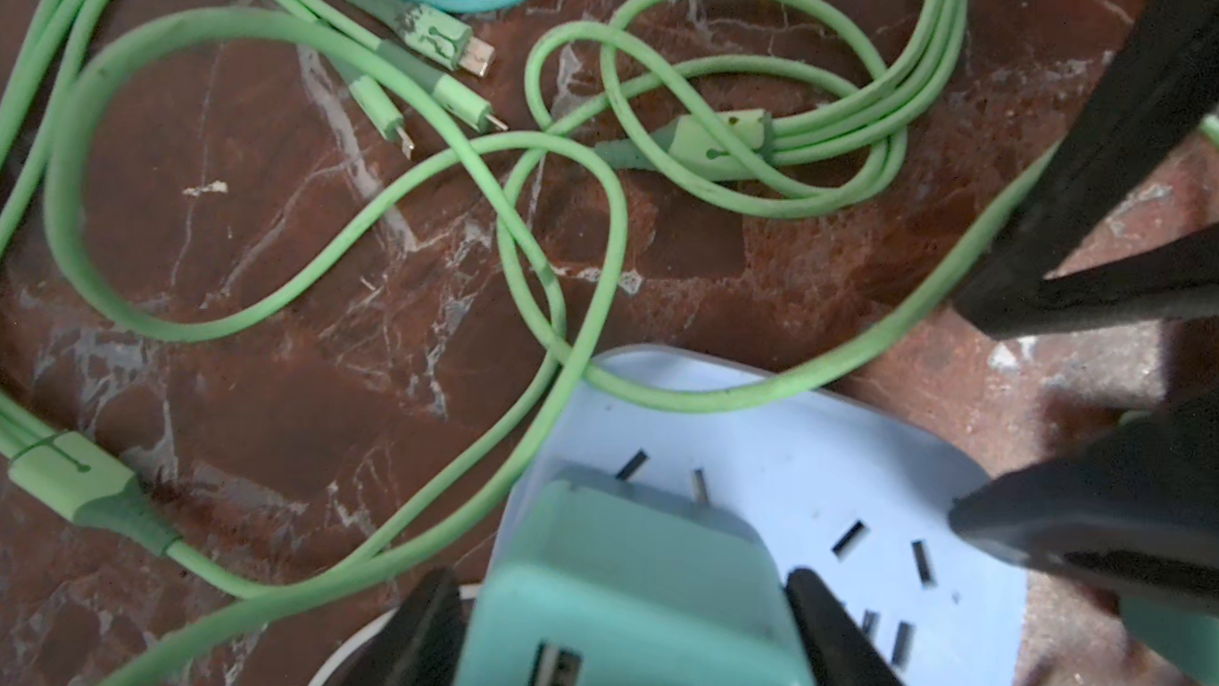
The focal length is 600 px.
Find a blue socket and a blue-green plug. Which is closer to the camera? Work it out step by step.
Blue socket: pixel (790, 453), depth ≈ 11.2 cm
Blue-green plug: pixel (634, 663), depth ≈ 6.7 cm
Compare the depths: 6.7 < 11.2
Answer: blue-green plug
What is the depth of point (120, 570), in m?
0.152
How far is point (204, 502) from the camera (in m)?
0.152
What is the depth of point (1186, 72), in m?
0.080
